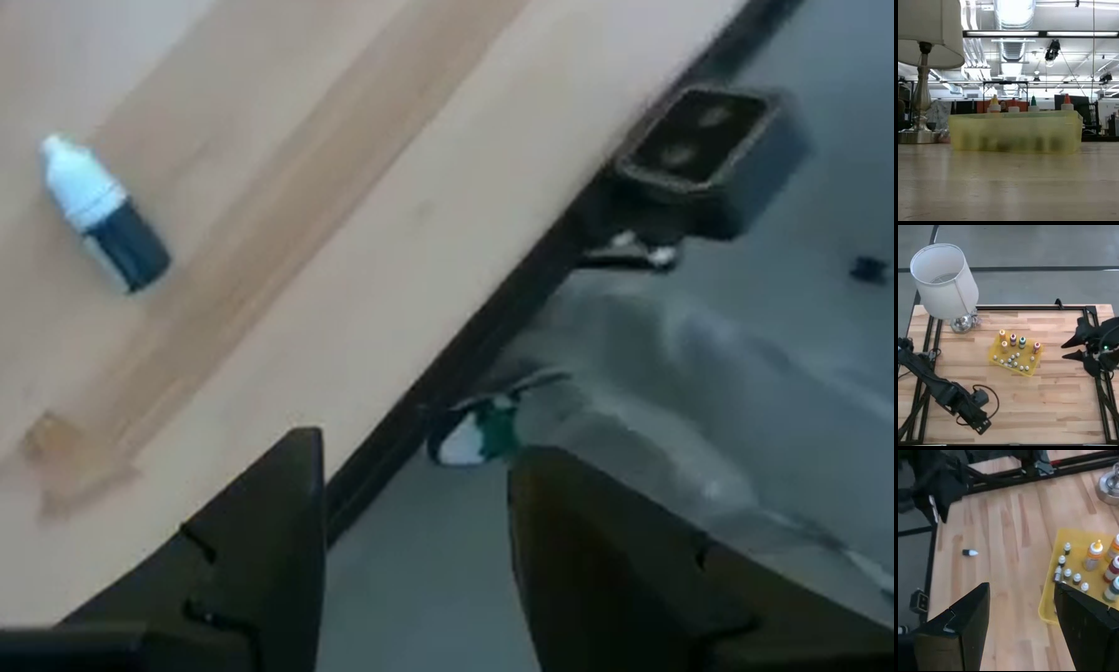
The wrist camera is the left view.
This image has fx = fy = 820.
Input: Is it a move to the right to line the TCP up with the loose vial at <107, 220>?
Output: no
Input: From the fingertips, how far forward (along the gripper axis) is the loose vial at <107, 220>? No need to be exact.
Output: 5 in in the pointing direction.
